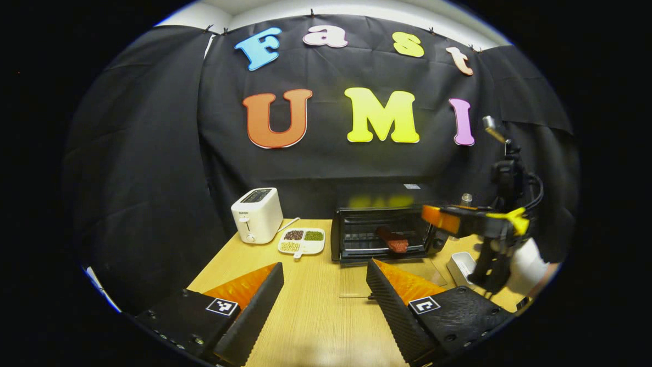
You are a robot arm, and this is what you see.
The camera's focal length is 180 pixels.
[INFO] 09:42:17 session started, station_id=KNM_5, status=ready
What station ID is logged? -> The logged station ID is KNM_5.
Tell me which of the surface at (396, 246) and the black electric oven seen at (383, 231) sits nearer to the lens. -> The surface at (396, 246).
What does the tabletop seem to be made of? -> The tabletop seems to be made of light-colored wood.
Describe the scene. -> A light wooden table stands in front of a black curtain with colorful letters spelling "Fast UMI". On the table are a white toaster, a divided tray with small items in it, and a black oven. Gripper jaws with orange parts and black-and-white markers are in the foreground, and another black and orange device is on the right.
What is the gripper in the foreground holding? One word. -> Nothing
